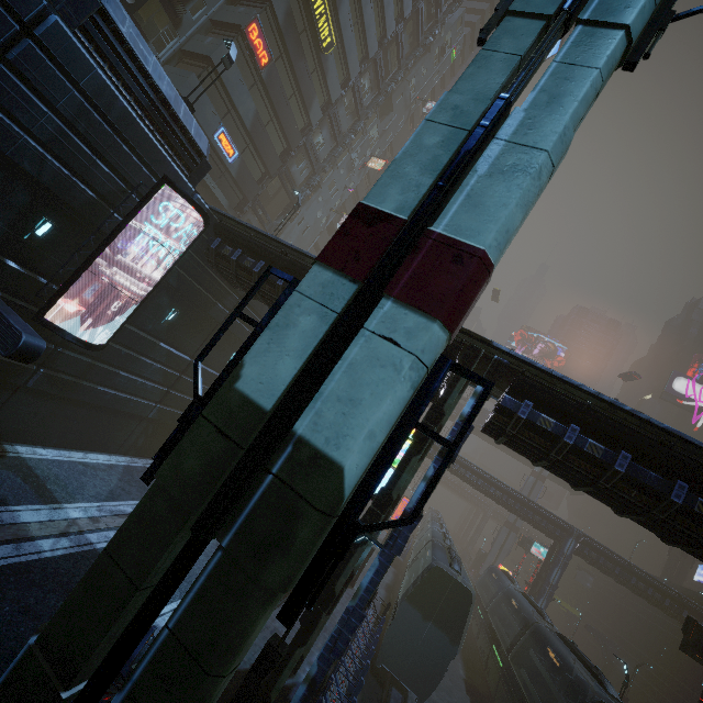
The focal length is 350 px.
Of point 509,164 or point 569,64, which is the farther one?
point 569,64

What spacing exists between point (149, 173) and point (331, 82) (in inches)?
959

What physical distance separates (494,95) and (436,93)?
60784 millimetres

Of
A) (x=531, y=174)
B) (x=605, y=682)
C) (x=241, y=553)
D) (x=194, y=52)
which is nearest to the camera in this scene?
(x=241, y=553)

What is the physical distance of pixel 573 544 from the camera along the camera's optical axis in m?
33.3

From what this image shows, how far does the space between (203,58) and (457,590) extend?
32521 millimetres

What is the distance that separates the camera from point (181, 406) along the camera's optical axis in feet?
64.6

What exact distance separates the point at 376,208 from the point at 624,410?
9.16 m

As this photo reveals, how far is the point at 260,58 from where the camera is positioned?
2388cm

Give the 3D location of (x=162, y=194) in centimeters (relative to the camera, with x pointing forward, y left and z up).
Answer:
(1327, 716, 591)

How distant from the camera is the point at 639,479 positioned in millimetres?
9344

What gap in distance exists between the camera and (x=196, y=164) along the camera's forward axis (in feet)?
47.2

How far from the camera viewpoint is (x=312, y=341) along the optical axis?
14.6ft

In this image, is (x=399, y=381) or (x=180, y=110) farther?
(x=180, y=110)

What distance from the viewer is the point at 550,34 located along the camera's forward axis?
537 centimetres

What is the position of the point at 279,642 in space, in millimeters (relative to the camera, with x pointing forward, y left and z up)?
(8172, 1673, -6755)

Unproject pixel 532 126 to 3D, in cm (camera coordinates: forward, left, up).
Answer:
(494, -254, 316)

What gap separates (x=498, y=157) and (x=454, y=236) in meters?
1.43

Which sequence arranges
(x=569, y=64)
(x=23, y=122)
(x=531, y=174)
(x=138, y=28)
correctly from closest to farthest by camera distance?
(x=531, y=174), (x=569, y=64), (x=23, y=122), (x=138, y=28)

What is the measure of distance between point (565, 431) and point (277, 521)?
943cm

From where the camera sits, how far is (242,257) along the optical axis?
14992mm

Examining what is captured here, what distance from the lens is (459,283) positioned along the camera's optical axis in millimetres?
4270

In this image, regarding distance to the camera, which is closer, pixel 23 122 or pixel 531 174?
pixel 531 174
